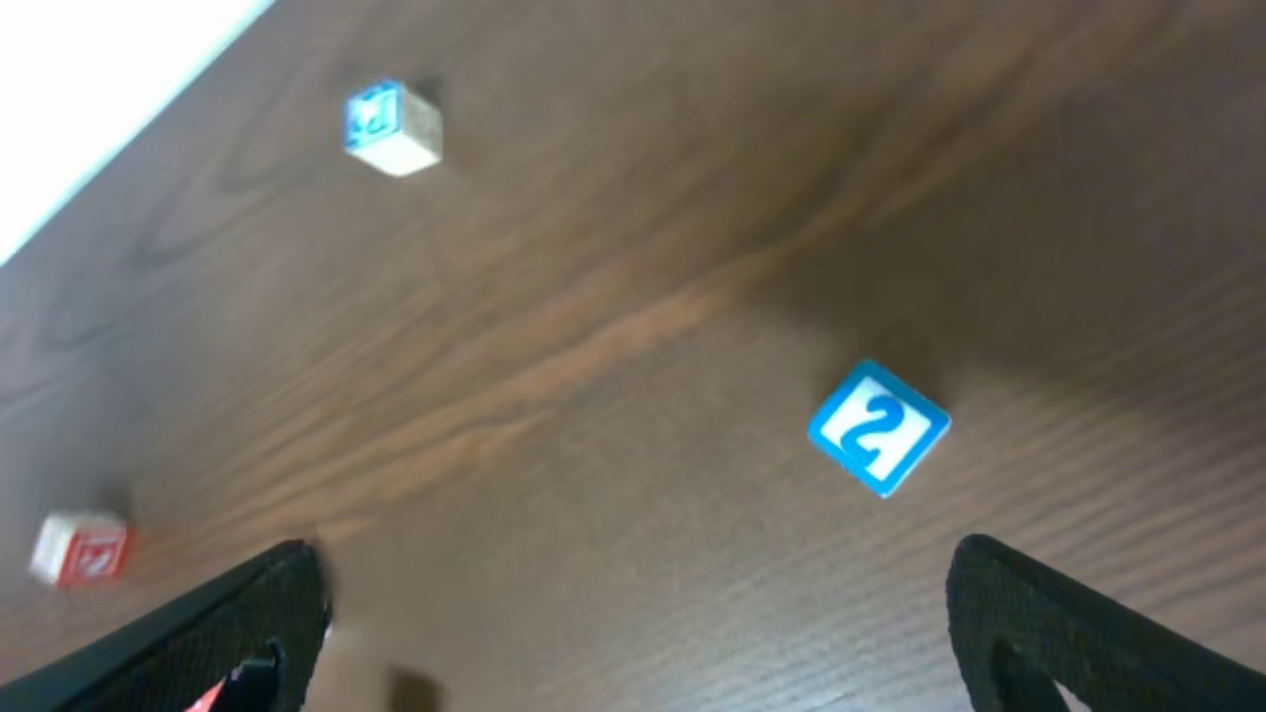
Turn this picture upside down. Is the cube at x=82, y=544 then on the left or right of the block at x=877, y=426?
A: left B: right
B
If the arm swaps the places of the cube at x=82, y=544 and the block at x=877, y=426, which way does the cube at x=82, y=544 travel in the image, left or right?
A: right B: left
A
